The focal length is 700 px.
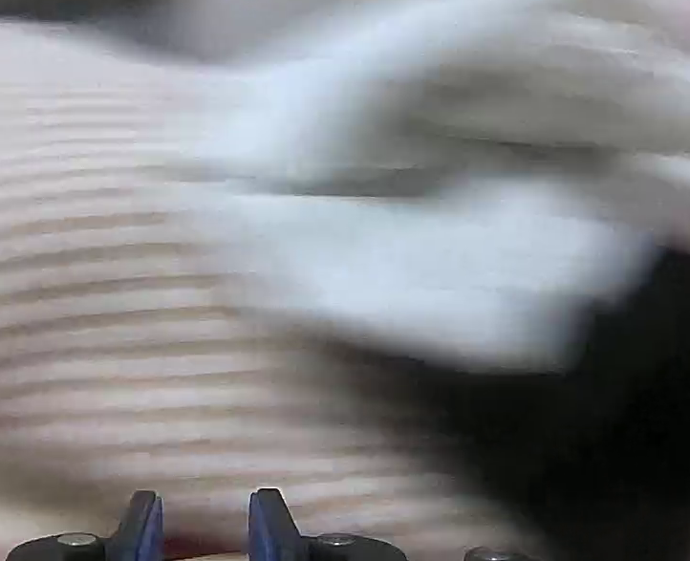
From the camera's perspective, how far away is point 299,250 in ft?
0.70

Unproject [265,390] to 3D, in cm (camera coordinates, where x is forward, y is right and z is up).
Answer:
(21.4, -2.4, -3.3)

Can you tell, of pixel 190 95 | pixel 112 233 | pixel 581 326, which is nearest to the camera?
pixel 581 326

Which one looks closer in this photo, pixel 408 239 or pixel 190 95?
pixel 408 239

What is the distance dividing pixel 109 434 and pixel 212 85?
0.13 meters

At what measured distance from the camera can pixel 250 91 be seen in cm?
24.8

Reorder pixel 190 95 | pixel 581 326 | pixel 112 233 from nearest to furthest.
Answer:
pixel 581 326 → pixel 112 233 → pixel 190 95

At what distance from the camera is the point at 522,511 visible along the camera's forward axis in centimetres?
20.3

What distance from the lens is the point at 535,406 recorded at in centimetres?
19.5

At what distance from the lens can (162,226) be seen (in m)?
0.22

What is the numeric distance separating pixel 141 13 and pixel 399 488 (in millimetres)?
1883

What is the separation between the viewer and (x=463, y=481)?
8.22 inches

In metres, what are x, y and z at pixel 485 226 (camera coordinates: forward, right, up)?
(0.196, 0.039, 0.015)

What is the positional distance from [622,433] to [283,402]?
10.2 cm

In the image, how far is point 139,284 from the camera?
0.21 meters

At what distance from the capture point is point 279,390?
21.4cm

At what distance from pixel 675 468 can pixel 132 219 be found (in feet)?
0.59

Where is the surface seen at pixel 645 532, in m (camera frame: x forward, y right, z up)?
(0.190, 0.092, -0.071)

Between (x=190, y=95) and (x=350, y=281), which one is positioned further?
(x=190, y=95)

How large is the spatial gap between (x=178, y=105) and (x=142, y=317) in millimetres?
83

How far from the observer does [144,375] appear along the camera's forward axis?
0.699 ft

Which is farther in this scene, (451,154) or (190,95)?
(190,95)

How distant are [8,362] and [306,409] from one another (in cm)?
9.8
